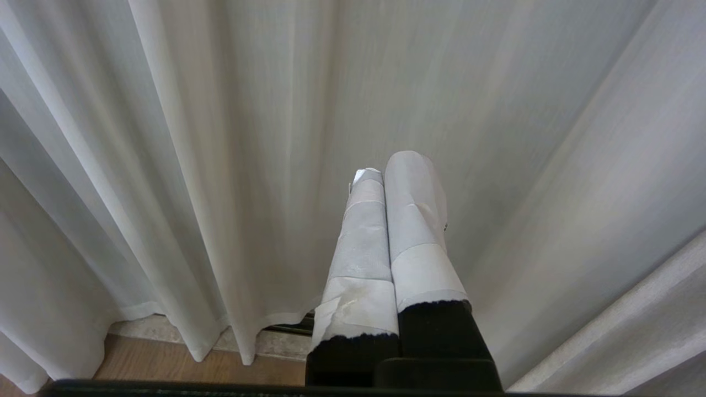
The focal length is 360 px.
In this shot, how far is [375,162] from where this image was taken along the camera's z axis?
61.3 centimetres

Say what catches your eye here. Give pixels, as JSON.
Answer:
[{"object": "pale stone sill", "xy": [276, 343]}, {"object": "fabric", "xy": [276, 138]}]

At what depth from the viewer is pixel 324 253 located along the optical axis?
0.788 meters
